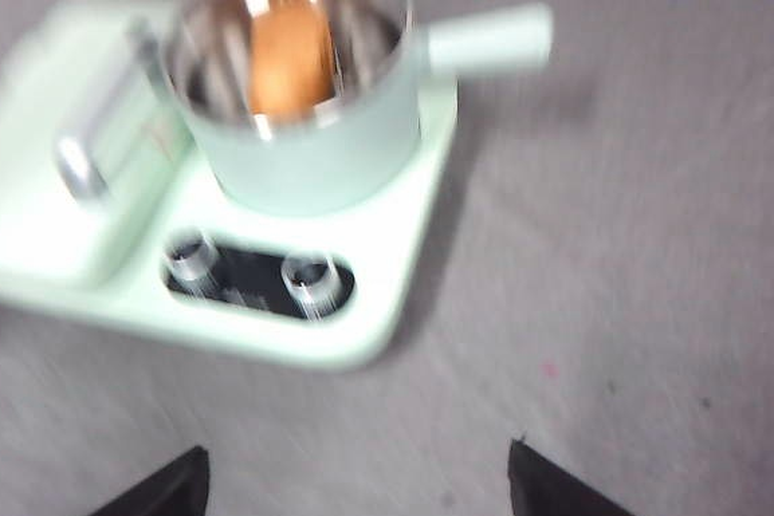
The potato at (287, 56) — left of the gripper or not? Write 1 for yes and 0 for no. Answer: 1
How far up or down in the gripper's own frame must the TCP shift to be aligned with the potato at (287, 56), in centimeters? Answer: For the arm to point straight at the potato at (287, 56), its up/down shift in the gripper frame is 8.7 cm up.
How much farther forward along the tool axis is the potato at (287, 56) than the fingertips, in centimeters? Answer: Depth-wise, along the approach, the potato at (287, 56) lies in front of the fingers by 29.0 cm.
